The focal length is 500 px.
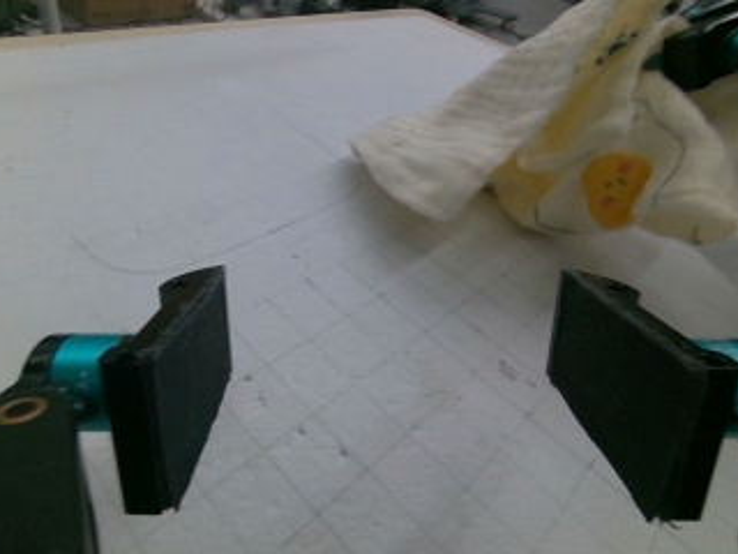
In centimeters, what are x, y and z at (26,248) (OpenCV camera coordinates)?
(-13.1, -1.1, 18.3)

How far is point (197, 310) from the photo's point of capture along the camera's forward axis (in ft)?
0.274

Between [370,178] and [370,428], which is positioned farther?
[370,178]

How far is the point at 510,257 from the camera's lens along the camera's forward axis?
0.816ft

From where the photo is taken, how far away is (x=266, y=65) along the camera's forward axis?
1.195ft

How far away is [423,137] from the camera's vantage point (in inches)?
10.28

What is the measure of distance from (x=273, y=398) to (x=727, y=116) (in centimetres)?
23.0

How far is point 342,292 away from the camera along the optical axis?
20.4 centimetres

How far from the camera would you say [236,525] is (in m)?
0.129

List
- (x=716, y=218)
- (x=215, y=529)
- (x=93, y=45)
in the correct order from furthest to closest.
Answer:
(x=93, y=45) > (x=716, y=218) > (x=215, y=529)

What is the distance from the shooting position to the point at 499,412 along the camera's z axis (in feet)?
0.580

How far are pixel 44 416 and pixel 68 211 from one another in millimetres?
172

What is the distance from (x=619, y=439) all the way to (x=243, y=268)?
15.3 cm

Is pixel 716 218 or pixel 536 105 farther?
pixel 536 105

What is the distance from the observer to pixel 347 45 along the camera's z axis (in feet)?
1.437

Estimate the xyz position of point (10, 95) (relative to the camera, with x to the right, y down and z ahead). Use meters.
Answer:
(-0.196, -0.099, 0.261)

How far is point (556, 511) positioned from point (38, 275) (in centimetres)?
19.2

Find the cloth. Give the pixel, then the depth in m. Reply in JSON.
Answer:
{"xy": [545, 128], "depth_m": 0.229}
